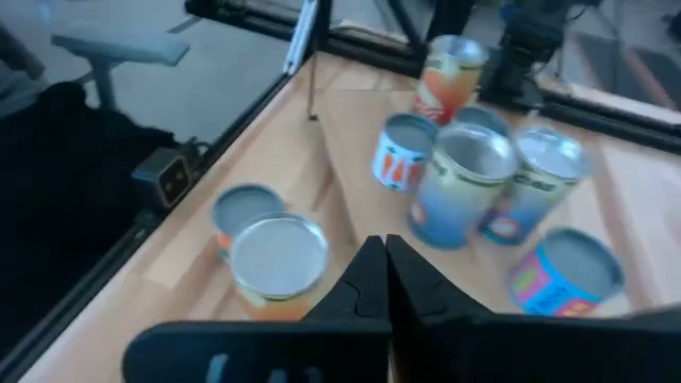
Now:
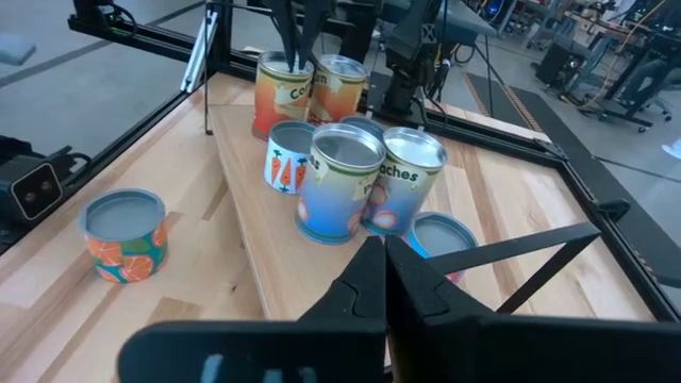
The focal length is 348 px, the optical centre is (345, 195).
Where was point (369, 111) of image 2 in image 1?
[475, 92]
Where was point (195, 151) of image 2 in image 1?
[300, 138]
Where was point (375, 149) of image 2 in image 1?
[506, 155]
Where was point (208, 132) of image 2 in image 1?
[311, 117]
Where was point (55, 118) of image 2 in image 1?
[165, 89]
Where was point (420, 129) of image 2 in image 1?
[534, 113]
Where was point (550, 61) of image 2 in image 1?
out of view
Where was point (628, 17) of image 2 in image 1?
out of view
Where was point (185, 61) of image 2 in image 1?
[287, 40]
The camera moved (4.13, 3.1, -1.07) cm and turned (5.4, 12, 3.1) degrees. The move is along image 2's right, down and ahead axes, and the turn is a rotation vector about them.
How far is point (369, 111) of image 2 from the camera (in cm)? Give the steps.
In image 1: (475, 92)
Lens distortion: small
Without the rotation = (475, 92) rotated by (-5.4, -12, -3.1) degrees = (391, 127)
Parallax in x = 391 - 369 = 22 px
Pixels from centre = 391 - 345 = 46 px
Depth = (focal length · move right - pixels from centre · move ahead) / parallax = (348 · 4.13 - 46 · (-1.07)) / 22 = (1437.24 - (-49.22)) / 22 = 1486.46 / 22 = 67.6 cm
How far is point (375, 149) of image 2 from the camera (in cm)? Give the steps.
In image 1: (506, 155)
Lens distortion: small
Without the rotation = (506, 155) rotated by (-5.4, -12, -3.1) degrees = (422, 184)
Parallax in x = 422 - 375 = 47 px
Pixels from centre = 422 - 345 = 77 px
Depth = (focal length · move right - pixels from centre · move ahead) / parallax = (348 · 4.13 - 77 · (-1.07)) / 47 = (1437.24 - (-82.39)) / 47 = 1519.63 / 47 = 32.3 cm
